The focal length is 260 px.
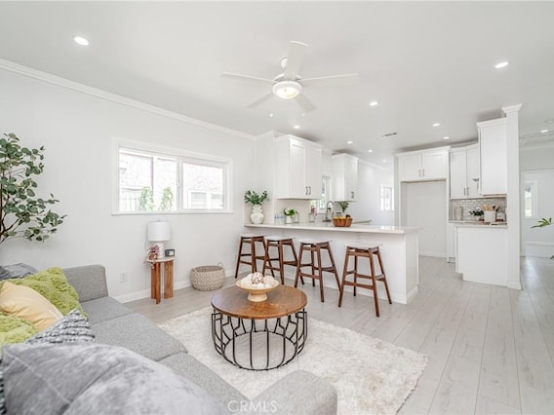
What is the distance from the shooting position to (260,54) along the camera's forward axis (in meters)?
2.50

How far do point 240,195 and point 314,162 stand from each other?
5.69 ft

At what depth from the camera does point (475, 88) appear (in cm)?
337

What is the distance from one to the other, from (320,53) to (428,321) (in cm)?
297

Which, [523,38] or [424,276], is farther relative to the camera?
[424,276]

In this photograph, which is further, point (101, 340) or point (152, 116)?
point (152, 116)

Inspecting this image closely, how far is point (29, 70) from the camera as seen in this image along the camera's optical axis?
2.66m

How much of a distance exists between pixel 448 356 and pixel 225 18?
326cm

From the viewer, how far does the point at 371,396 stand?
1723 millimetres

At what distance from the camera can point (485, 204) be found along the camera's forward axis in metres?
5.86

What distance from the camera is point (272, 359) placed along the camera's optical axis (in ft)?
6.88

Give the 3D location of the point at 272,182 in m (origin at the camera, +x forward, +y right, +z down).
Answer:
(5.06, -0.10, -0.48)

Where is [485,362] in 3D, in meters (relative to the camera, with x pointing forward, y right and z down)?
(2.14, 1.62, 1.22)

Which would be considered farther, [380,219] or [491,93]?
[380,219]

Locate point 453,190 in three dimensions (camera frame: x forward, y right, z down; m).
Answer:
(6.09, 3.92, -0.38)

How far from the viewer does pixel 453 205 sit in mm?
6332

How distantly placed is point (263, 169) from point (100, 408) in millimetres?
4845

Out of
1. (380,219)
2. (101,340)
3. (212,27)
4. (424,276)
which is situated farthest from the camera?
(380,219)

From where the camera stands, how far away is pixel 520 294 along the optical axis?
3813 millimetres

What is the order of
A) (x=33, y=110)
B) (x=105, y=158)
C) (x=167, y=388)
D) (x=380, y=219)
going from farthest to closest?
(x=380, y=219)
(x=105, y=158)
(x=33, y=110)
(x=167, y=388)

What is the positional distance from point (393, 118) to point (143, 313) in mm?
4612

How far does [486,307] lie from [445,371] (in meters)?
1.85

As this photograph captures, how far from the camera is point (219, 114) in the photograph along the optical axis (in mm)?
4052
